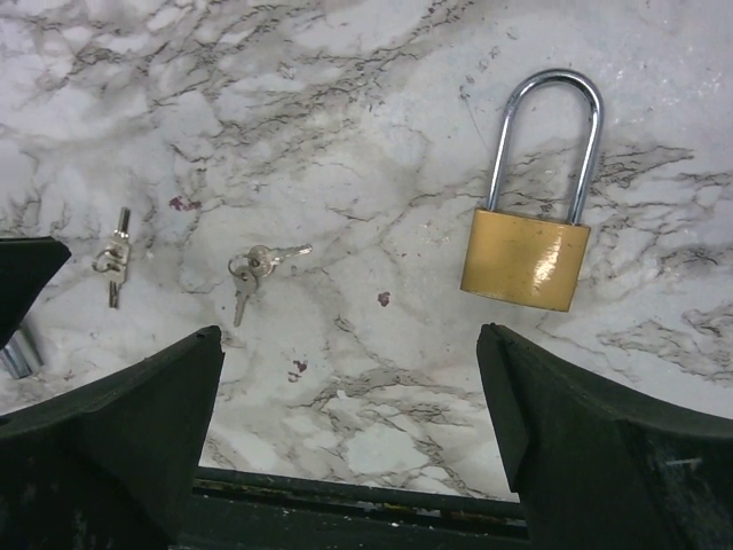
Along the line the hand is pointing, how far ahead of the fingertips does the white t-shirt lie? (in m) I can't spot any white t-shirt.
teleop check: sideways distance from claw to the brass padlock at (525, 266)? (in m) The lateral move that lines the hand up with the brass padlock at (525, 266) is 0.085 metres right.
